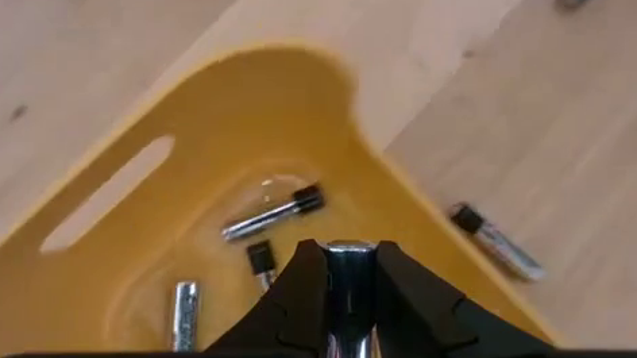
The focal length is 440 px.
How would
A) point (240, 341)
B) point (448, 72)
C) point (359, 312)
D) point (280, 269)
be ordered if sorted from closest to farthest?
point (240, 341)
point (359, 312)
point (280, 269)
point (448, 72)

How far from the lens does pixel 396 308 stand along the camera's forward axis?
0.260 feet

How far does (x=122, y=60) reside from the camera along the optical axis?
0.19 m

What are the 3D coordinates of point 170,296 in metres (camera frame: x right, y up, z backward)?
(-0.060, -0.048, -0.176)

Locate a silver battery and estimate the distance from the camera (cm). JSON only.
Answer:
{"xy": [348, 307], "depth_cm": 9.2}

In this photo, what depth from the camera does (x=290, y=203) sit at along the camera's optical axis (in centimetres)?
18.5

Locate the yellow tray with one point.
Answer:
(76, 173)

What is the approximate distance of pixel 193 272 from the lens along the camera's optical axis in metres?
0.18

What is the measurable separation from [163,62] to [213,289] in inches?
3.95

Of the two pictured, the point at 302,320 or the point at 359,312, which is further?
the point at 359,312

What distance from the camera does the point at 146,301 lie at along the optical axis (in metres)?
0.17

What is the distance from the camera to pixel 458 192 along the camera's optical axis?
0.644ft

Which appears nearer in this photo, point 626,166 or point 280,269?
point 280,269

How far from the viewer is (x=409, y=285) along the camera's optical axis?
8.0 centimetres

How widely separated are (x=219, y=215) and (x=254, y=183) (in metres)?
0.02

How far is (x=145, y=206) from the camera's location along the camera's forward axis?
0.17 metres

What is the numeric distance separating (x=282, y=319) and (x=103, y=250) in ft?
0.41

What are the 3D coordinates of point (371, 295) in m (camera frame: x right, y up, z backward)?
(0.011, -0.025, -0.094)

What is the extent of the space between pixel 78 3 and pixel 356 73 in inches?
4.99
